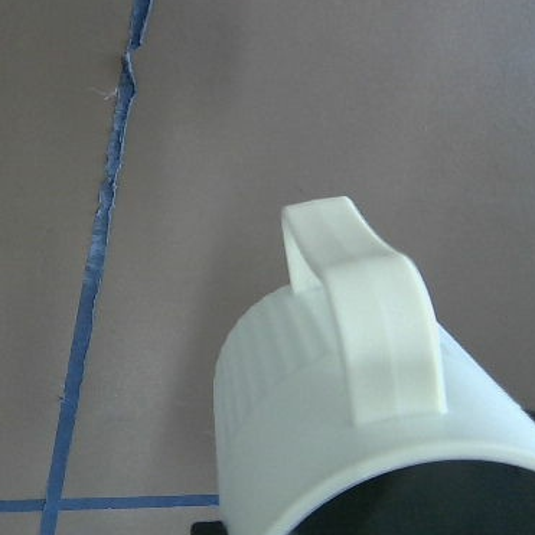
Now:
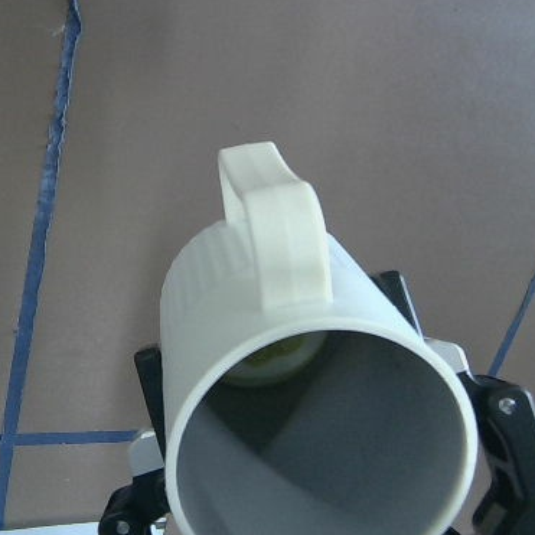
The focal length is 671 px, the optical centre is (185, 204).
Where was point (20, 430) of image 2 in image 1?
[65, 495]
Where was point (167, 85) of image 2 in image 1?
[226, 147]
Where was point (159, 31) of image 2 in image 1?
[218, 90]
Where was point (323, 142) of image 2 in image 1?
[393, 202]
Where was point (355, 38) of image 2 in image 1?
[432, 92]
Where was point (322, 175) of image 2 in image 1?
[390, 236]
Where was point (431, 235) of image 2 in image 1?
[508, 297]
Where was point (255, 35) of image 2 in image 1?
[323, 92]
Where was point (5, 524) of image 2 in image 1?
out of view
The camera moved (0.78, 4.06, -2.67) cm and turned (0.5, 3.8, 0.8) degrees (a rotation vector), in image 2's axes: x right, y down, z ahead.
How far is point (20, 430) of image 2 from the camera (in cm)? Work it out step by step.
Same point in image 1: (65, 495)
Lens distortion: small
With the camera's turn undone = (65, 495) rotated by (-0.5, -3.8, -0.8) degrees = (22, 508)
Disparity in y = 508 - 430 = 78 px
Pixels from centre = 508 - 204 = 304 px
Depth = (focal length · move down - pixels from centre · move ahead) / disparity = (671 · 4.06 - 304 · (-2.67)) / 78 = (2724.26 - (-811.68)) / 78 = 3535.94 / 78 = 45.3 cm
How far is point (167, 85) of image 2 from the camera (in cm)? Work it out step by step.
Same point in image 1: (226, 147)
Lens distortion: small
With the camera's turn undone = (226, 147) rotated by (-0.5, -3.8, -0.8) degrees = (181, 153)
Disparity in y = 153 - 85 = 68 px
Pixels from centre = 153 - 204 = -51 px
Depth = (focal length · move down - pixels from centre · move ahead) / disparity = (671 · 4.06 - (-51) · (-2.67)) / 68 = (2724.26 - 136.17) / 68 = 2588.09 / 68 = 38.1 cm
